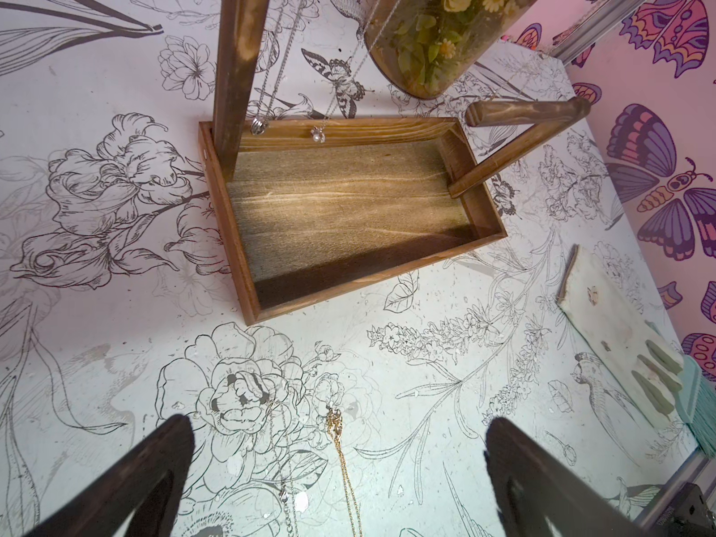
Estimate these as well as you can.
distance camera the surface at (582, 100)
26.4 cm.
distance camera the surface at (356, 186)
32.0 cm.
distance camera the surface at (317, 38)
35.4 cm.
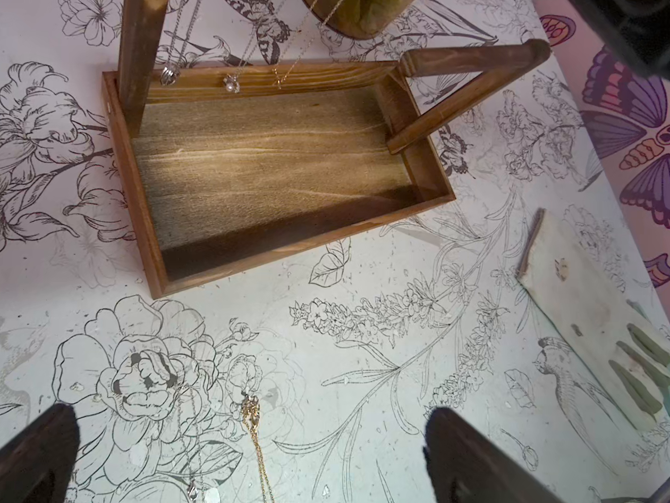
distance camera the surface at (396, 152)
40.5 cm.
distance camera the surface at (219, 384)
25.2 cm.
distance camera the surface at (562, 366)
49.0 cm.
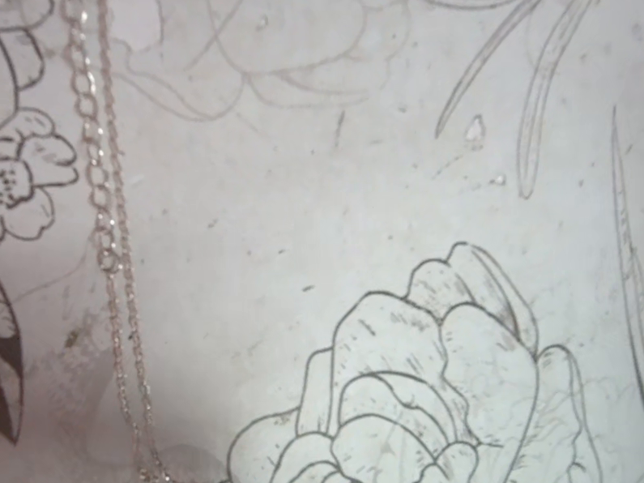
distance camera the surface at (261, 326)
12.0 cm.
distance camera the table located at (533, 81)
16.2 cm.
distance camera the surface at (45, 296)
9.4 cm.
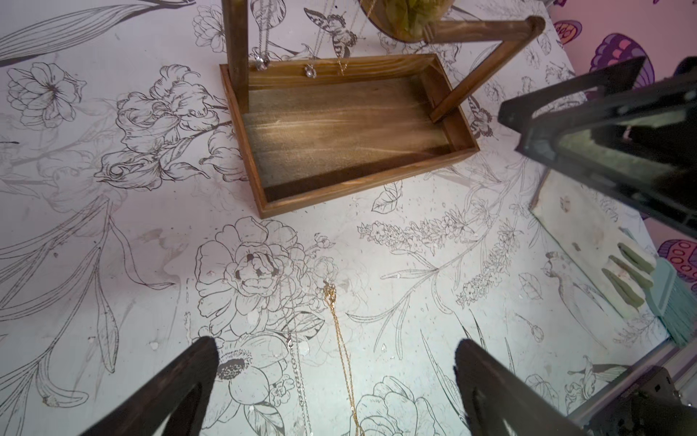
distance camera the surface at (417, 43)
41.1 cm.
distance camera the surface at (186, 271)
22.7 cm.
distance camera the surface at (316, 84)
31.8 cm.
